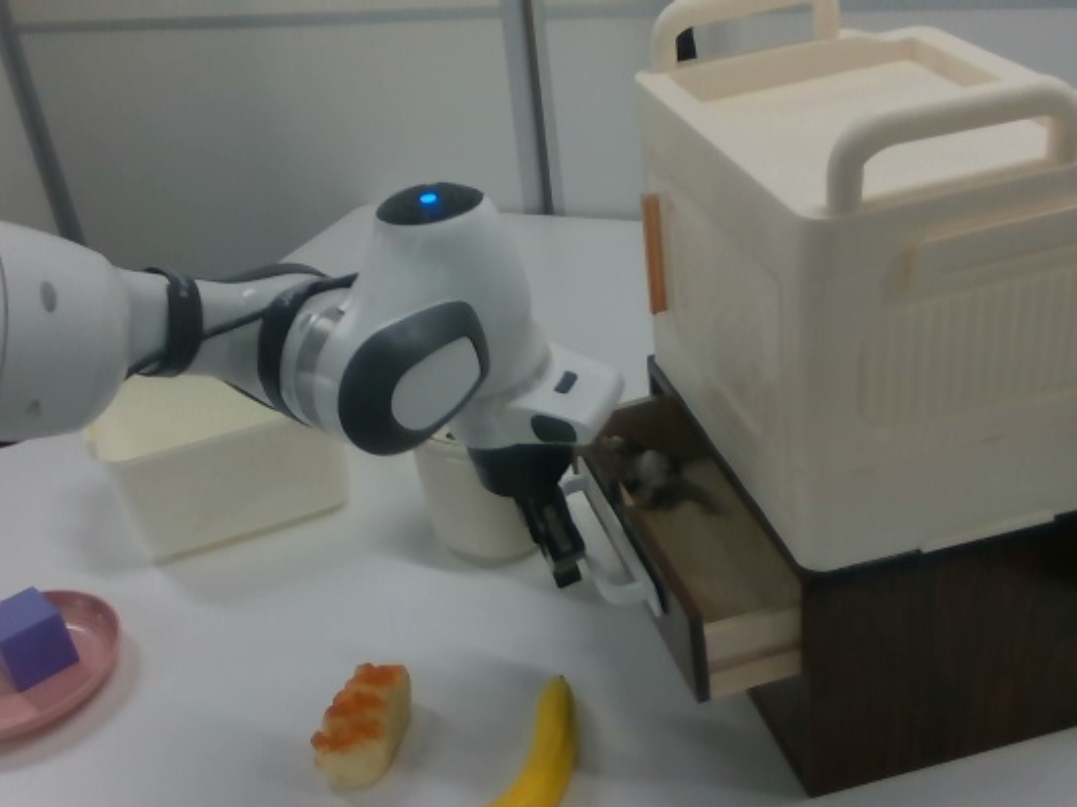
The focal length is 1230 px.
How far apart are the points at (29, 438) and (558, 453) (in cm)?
38.9
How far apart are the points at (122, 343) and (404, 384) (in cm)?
18.2
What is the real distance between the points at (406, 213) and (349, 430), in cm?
13.9
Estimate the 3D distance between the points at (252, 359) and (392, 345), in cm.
11.4
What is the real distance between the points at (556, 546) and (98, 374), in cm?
39.6
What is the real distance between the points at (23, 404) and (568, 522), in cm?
46.2
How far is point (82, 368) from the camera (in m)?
0.595
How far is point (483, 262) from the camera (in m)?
0.772
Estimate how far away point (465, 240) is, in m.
0.759
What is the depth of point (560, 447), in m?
0.890
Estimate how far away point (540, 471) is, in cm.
88.5
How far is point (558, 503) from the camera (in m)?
0.905
